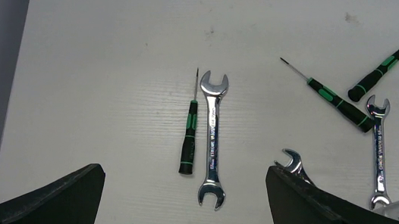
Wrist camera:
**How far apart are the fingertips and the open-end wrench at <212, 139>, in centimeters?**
23.7

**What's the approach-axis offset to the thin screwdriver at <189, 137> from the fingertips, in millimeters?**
161

